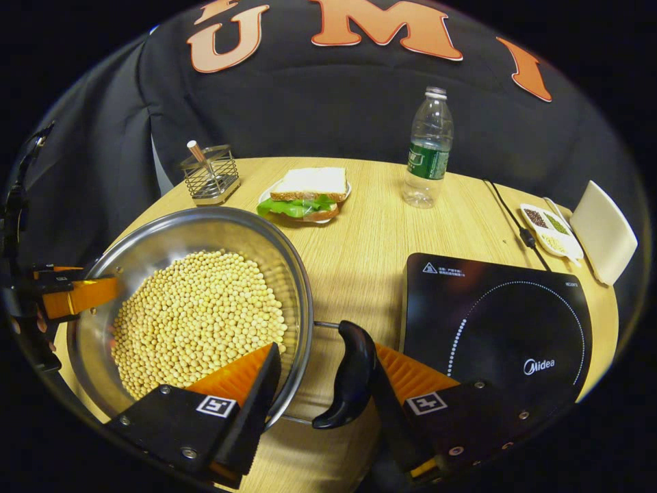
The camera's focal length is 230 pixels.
i need the depth for the surface at column 458, row 318
Use meters. Answer: Looks like 0.147 m.
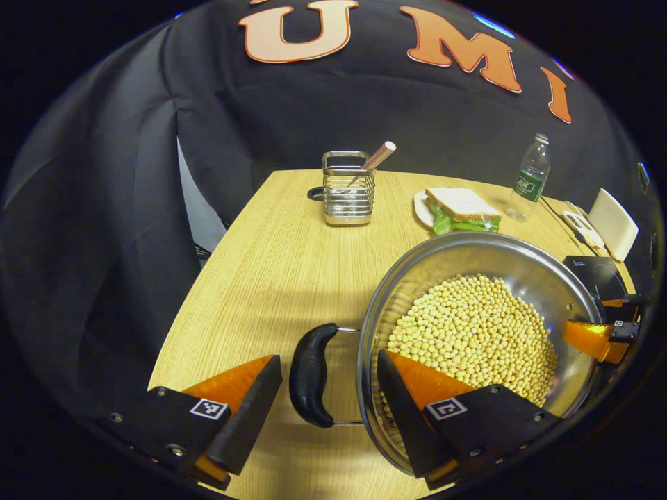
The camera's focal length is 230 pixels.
i need the depth for the surface at column 423, row 287
Use meters. Answer: Looks like 0.199 m.
